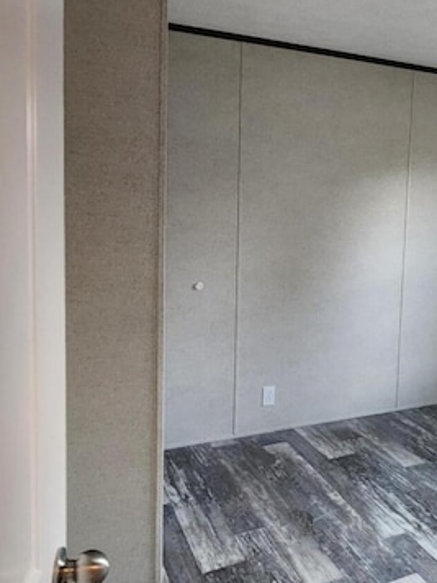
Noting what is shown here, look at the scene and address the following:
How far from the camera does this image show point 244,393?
3.51 m

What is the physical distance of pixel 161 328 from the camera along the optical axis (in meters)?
1.96

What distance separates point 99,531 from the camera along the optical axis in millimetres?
2055

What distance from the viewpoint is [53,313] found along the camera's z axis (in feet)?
2.97

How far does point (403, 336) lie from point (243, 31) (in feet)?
7.56

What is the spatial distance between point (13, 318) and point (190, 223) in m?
2.56

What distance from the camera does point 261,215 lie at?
3.33m

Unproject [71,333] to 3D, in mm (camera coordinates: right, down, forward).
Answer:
(-445, 114, 1913)

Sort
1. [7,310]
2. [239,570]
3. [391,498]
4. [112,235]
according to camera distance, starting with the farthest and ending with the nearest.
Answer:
1. [391,498]
2. [239,570]
3. [112,235]
4. [7,310]

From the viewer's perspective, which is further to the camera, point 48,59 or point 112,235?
point 112,235

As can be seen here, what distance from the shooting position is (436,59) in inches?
127

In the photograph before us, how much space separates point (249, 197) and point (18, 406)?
2.68 m

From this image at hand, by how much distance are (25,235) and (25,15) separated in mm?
269

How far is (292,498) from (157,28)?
2.27m

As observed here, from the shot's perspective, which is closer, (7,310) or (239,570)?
(7,310)

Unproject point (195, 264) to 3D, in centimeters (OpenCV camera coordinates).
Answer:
(-10, -19, 328)

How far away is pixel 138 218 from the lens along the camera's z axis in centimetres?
188

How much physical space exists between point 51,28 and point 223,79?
2.47 m

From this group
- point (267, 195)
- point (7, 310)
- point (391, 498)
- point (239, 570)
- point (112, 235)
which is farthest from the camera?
point (267, 195)

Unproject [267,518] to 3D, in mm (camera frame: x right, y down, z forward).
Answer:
(270, 1049, 2711)

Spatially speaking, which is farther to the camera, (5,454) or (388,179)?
(388,179)

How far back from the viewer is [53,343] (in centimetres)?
91

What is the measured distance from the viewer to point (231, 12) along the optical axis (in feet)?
8.86
